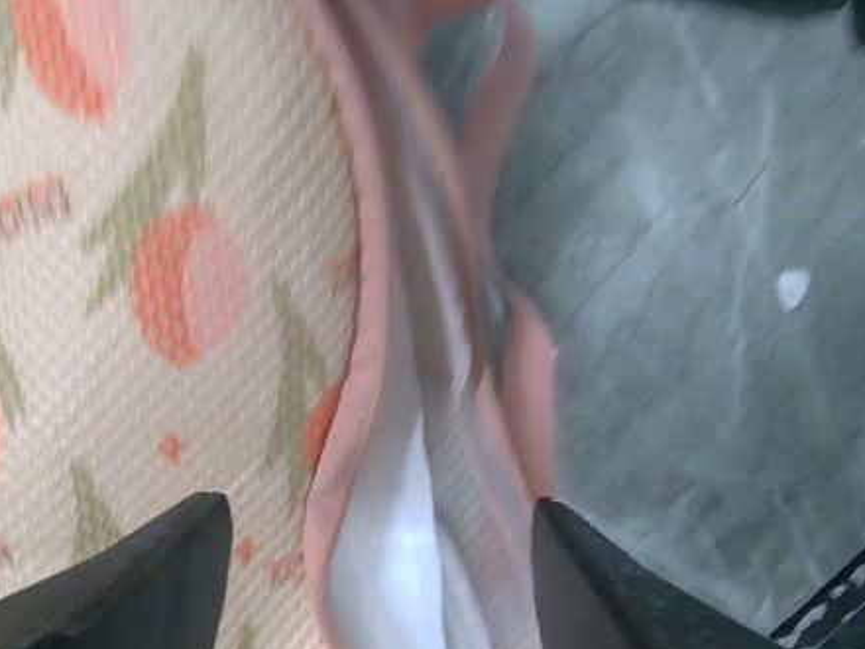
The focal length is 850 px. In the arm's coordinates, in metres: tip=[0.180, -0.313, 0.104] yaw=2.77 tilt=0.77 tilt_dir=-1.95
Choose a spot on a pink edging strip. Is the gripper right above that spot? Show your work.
Pink edging strip: at (366, 358)
Spot straight below the gripper: (385, 468)
Gap right in the picture ≈ -0.003 m
Gap up in the picture ≈ 0.025 m
Picture right, in the arm's axes = (cos(yaw), sin(yaw)) = (cos(2.77), sin(2.77)) = (-0.932, 0.363)
Picture up, in the arm's axes = (-sin(yaw), cos(yaw)) = (-0.363, -0.932)
Move = gap right * picture right + gap up * picture up = -0.003 * (-0.932, 0.363) + 0.025 * (-0.363, -0.932) = (-0.006, -0.024) m
New position = tip + move = (0.180, -0.313) + (-0.006, -0.024) = (0.174, -0.337) m
Distance to move = sqrt((-0.006)^2 + (-0.024)^2) = 0.025 m
Lined up (within 0.02 m)? 0.025 >= 0.02, so no
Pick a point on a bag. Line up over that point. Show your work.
Bag: at (113, 185)
Spot straight below the gripper: (385, 468)
Gap right in the picture ≈ -0.048 m
Gap up in the picture ≈ 0.057 m
Picture right, in the arm's axes = (cos(yaw), sin(yaw)) = (cos(2.77), sin(2.77)) = (-0.932, 0.363)
Picture up, in the arm's axes = (-sin(yaw), cos(yaw)) = (-0.363, -0.932)
Move = gap right * picture right + gap up * picture up = -0.048 * (-0.932, 0.363) + 0.057 * (-0.363, -0.932) = (0.024, -0.071) m
New position = tip + move = (0.180, -0.313) + (0.024, -0.071) = (0.204, -0.384) m
Distance to move = sqrt(0.024^2 + (-0.071)^2) = 0.075 m
Already lined up (within 0.02 m)? 0.075 >= 0.02, so no
